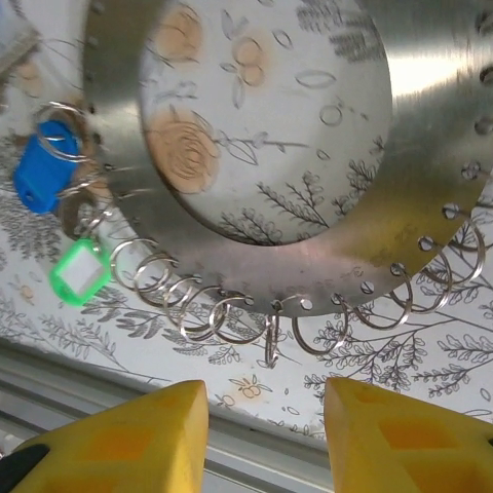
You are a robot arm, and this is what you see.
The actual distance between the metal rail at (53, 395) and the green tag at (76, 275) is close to 10.1 cm.
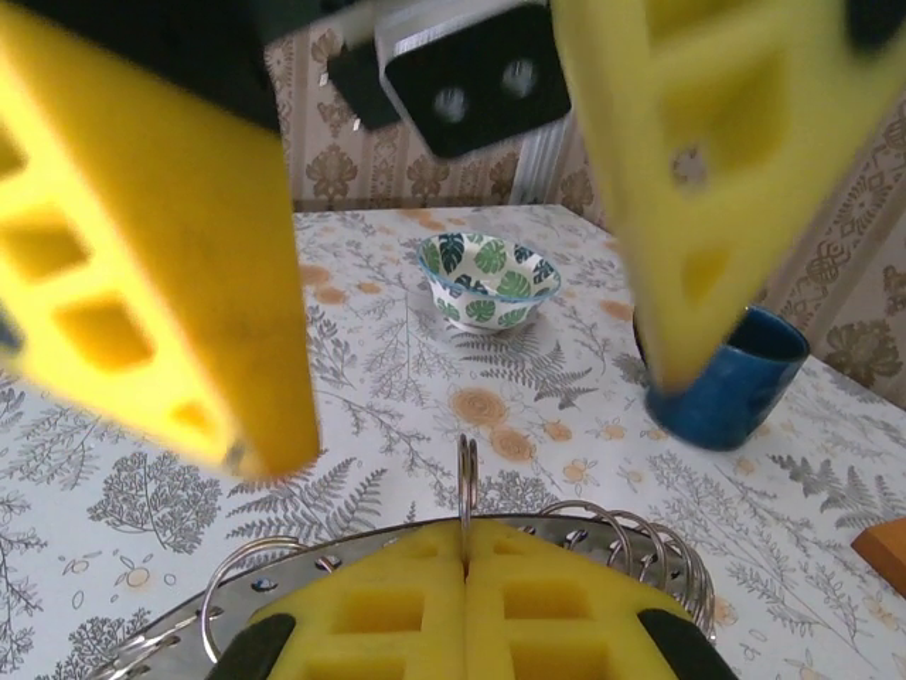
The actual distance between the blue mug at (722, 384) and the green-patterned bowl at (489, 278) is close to 22.9 cm.
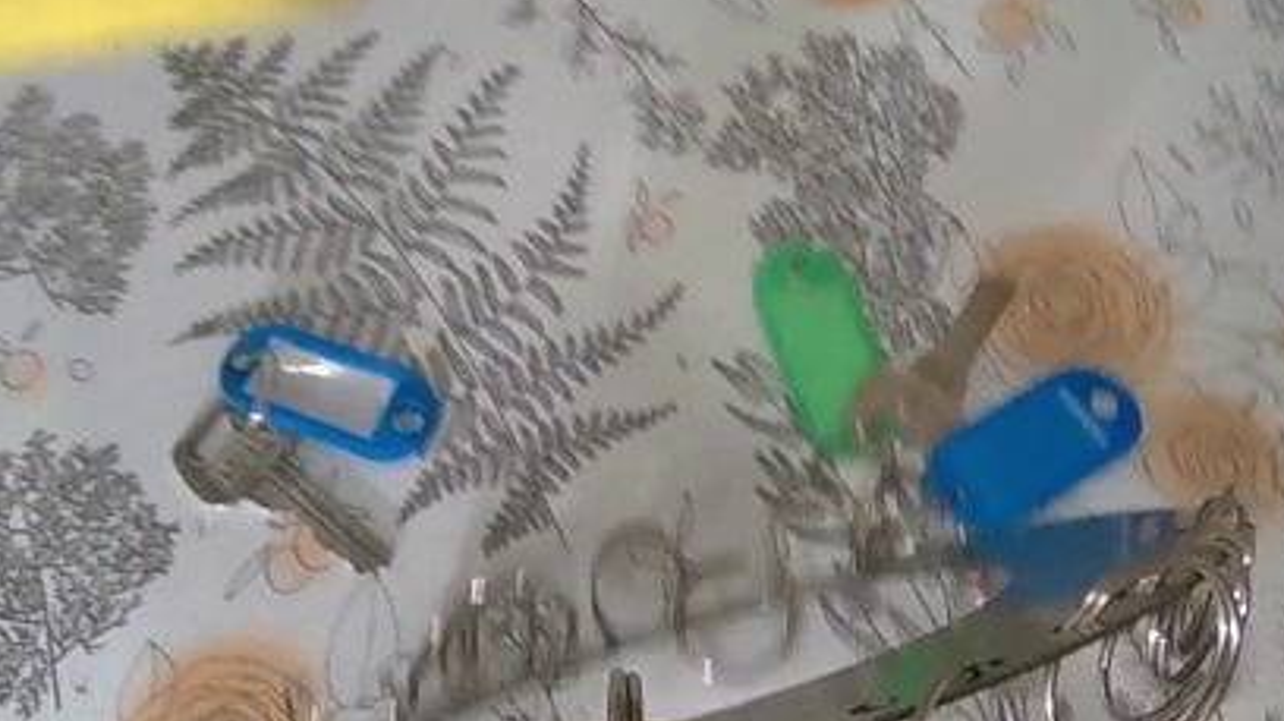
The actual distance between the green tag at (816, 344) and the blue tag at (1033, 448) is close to 4.8 cm.
